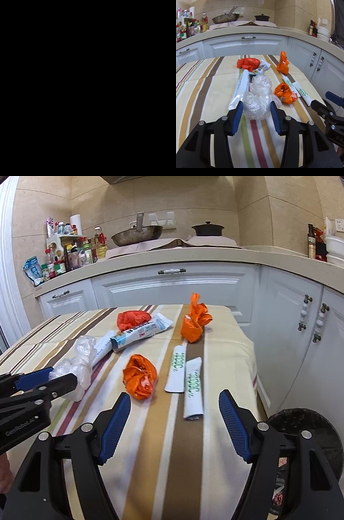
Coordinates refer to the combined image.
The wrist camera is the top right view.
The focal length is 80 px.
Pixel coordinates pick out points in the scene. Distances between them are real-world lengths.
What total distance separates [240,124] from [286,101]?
0.110 metres

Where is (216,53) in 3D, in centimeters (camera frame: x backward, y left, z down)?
(-56.8, 36.5, -26.1)

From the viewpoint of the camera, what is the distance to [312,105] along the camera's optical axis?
0.379ft

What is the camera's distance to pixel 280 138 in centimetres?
12.0

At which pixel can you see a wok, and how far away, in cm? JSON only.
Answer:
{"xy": [225, 18], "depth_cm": 52.7}

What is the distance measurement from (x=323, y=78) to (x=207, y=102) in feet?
2.144

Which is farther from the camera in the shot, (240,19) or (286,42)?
(240,19)

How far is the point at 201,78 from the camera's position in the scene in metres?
0.243

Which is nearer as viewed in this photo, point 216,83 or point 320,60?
point 216,83

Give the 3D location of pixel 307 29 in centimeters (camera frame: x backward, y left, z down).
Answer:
(-72.3, -63.5, -70.6)

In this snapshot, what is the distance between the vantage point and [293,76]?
285 millimetres

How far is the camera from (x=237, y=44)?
586 millimetres

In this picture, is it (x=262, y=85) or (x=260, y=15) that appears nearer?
(x=262, y=85)

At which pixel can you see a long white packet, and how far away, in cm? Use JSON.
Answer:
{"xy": [241, 85], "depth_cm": 19.4}

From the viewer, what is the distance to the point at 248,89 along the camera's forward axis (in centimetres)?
19.2

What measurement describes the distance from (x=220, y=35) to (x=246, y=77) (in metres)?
0.515

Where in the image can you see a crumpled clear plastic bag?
(256, 101)

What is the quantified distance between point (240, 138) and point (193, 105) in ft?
0.502

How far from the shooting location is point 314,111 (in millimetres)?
164

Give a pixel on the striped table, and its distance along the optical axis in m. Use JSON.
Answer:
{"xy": [192, 90], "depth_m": 0.190}

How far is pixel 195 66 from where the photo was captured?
326 mm
